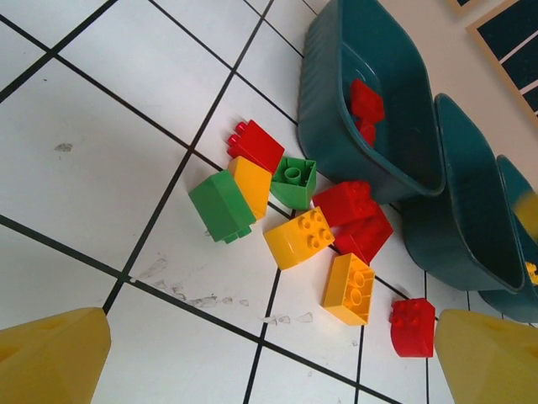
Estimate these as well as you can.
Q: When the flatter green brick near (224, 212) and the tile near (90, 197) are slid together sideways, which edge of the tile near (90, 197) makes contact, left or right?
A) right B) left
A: A
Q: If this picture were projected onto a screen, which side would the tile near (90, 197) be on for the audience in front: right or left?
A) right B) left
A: B
